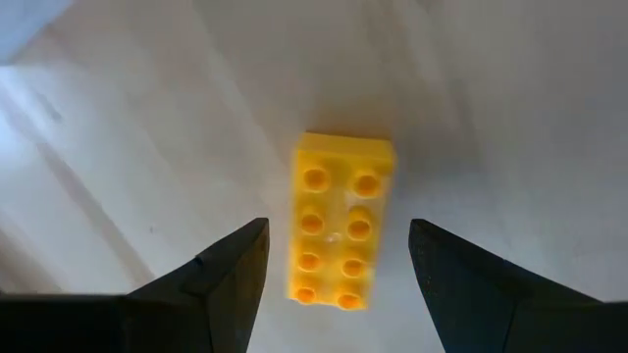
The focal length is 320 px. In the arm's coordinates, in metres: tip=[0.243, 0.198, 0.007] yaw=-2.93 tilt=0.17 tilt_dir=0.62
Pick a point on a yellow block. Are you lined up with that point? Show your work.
Yellow block: at (343, 166)
Going straight down, the gripper lands at: (345, 235)
Offset right in the image ≈ -0.001 m
Offset up in the image ≈ 0.026 m
Image right, in the arm's axes = (cos(yaw), sin(yaw)) = (cos(-2.93), sin(-2.93)) = (-0.978, -0.210)
Image up, in the arm's axes = (-sin(yaw), cos(yaw)) = (0.210, -0.978)
Move = offset right * image right + offset up * image up = -0.001 * (-0.978, -0.210) + 0.026 * (0.210, -0.978) = (0.006, -0.025) m
New position = tip + move = (0.243, 0.198) + (0.006, -0.025) = (0.249, 0.173) m
Length of the move = sqrt(0.006^2 + (-0.025)^2) = 0.026 m
Lined up (within 0.02 m)? 0.026 >= 0.02, so no
